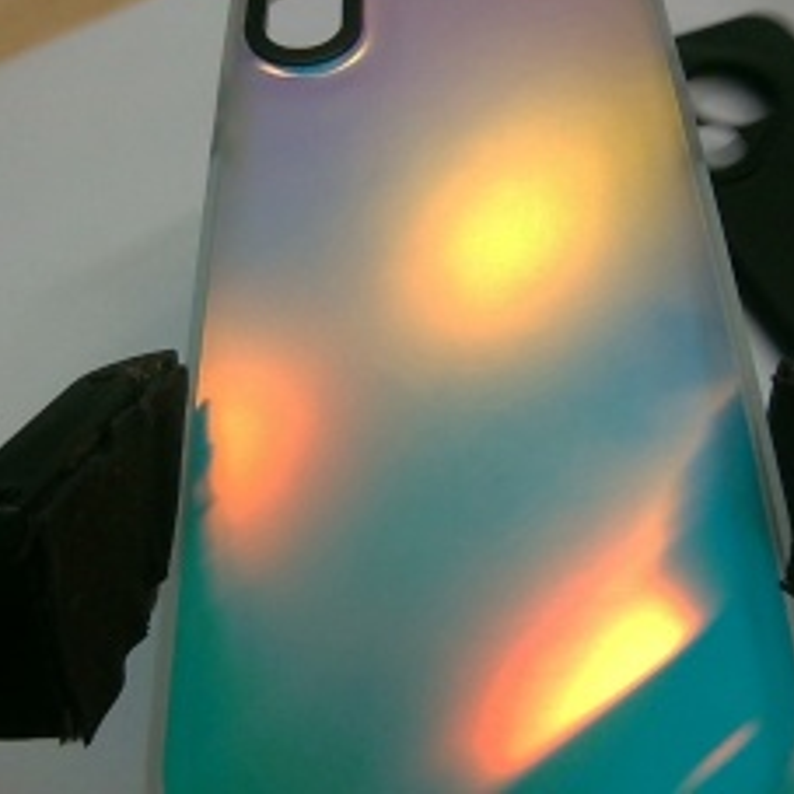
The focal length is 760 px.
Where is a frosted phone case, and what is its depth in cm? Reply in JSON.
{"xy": [480, 610], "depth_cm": 7.9}
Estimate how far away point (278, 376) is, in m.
0.090
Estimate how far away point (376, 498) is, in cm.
8.4
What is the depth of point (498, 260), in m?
0.096
